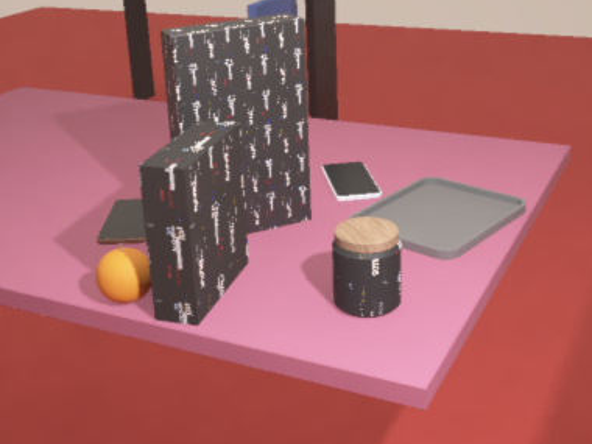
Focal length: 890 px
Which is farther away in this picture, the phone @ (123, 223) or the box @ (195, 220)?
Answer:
The phone
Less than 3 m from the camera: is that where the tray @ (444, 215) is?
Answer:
Yes
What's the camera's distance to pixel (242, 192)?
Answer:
1.19 m
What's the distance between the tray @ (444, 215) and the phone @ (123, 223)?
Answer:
0.49 m
